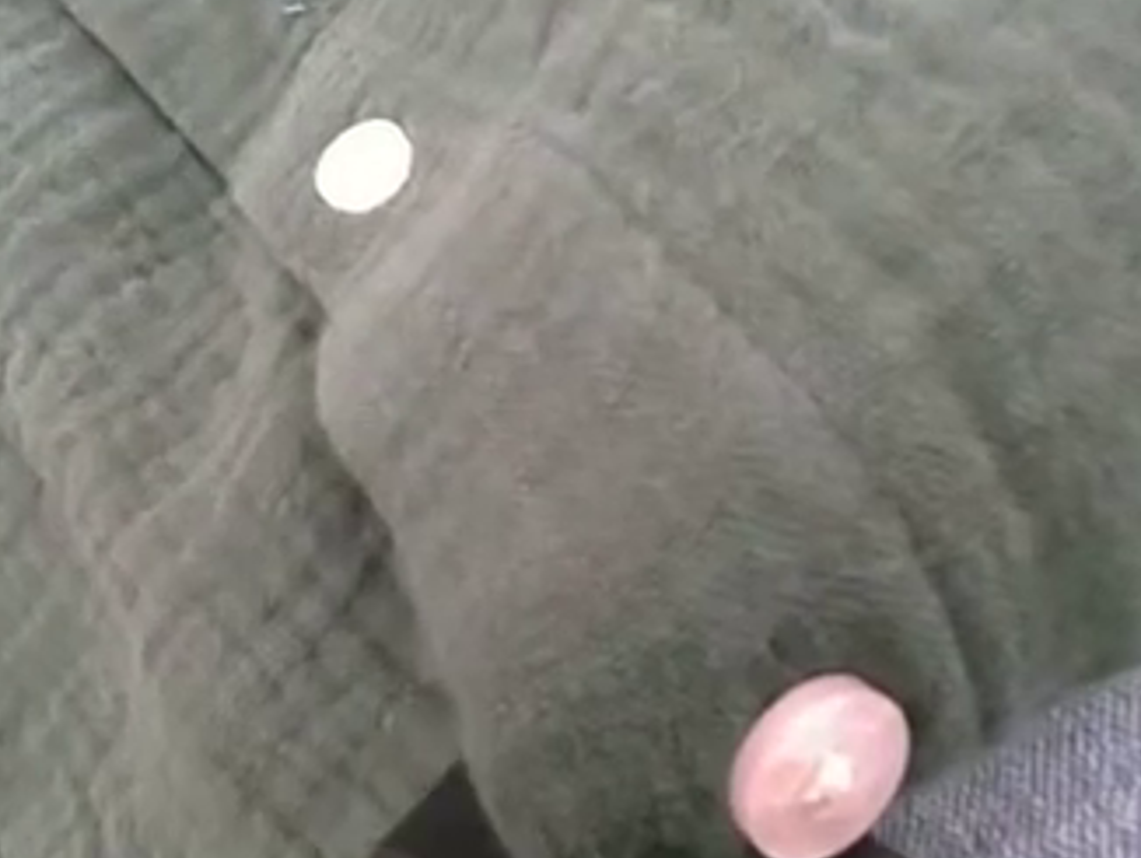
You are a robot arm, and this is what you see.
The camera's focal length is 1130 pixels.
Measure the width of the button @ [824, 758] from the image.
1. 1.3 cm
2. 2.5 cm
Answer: 1
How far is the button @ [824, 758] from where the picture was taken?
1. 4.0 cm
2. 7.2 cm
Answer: 2
